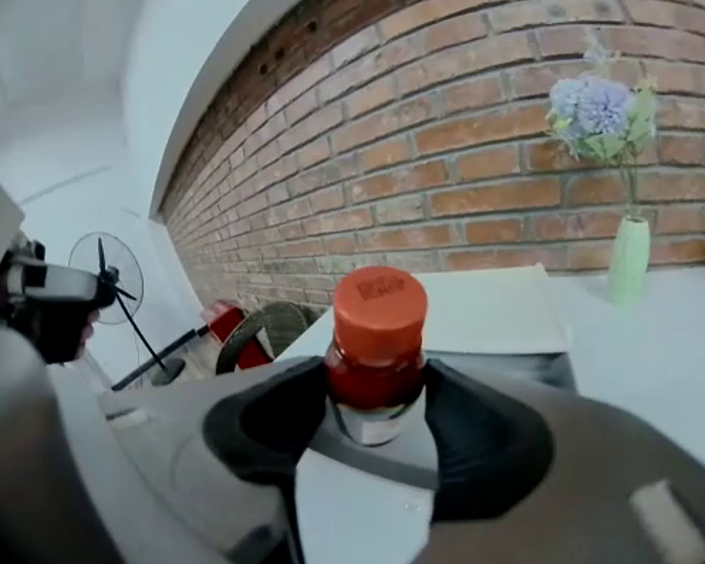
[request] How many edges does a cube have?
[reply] A cube has twelve edges.
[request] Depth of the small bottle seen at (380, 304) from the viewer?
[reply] 2.9 inches
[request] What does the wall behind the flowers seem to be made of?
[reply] It seems to be made of bricks with mortar between them.
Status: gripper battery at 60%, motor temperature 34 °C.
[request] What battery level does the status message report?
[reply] 60%
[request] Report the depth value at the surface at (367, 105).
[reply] 13.4 inches
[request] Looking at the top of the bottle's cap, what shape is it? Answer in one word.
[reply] Round
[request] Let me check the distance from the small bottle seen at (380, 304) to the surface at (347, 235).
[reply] 18.9 inches
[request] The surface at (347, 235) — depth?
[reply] 21.1 inches
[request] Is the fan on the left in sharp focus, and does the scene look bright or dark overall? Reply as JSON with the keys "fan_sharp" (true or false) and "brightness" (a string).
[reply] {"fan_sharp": false, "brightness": "bright"}
